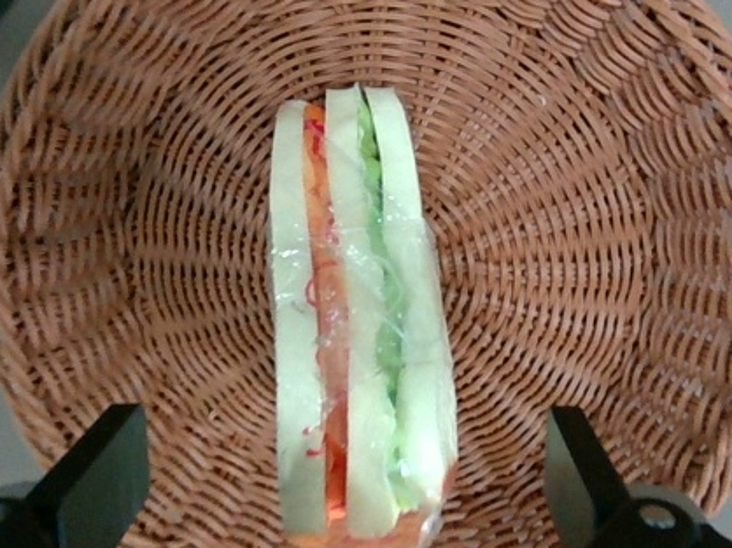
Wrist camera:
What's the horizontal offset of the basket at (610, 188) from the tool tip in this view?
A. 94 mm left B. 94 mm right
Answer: B
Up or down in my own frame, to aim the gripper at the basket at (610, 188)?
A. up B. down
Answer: A
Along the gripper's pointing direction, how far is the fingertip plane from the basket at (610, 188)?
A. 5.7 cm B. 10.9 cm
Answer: B
